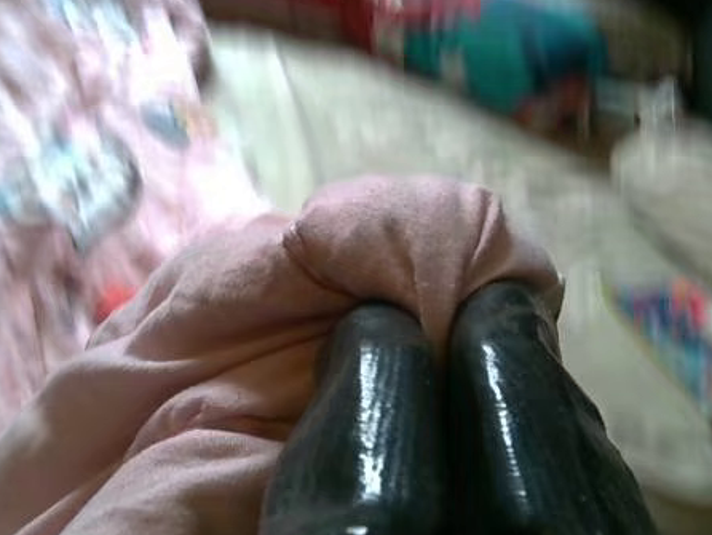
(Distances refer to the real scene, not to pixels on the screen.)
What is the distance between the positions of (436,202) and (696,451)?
0.62 meters

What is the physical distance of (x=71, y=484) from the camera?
0.13 m

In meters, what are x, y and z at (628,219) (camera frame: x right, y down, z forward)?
(0.379, -0.067, 0.872)

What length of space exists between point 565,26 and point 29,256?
0.85 m

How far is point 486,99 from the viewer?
1.04 metres

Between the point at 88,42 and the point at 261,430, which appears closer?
the point at 261,430

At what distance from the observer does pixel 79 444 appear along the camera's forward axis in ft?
0.43

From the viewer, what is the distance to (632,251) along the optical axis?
0.85m

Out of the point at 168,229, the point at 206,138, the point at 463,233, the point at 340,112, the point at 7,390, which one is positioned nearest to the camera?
the point at 463,233

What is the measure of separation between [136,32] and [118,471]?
0.94 meters

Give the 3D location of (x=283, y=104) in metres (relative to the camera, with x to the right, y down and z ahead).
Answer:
(-0.108, -0.241, 0.951)

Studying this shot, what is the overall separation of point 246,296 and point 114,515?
0.04 m

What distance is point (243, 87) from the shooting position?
0.96m

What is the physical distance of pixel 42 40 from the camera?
0.86m

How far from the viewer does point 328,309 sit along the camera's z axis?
0.316ft

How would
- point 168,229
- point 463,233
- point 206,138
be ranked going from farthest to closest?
point 206,138, point 168,229, point 463,233

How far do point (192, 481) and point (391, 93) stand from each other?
1.08m

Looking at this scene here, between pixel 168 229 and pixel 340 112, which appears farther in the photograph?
pixel 340 112

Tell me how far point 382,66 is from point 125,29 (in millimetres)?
422

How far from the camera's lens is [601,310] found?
2.446 feet

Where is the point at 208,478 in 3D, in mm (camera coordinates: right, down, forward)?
(-22, 31, 94)

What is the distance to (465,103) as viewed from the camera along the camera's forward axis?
1066mm
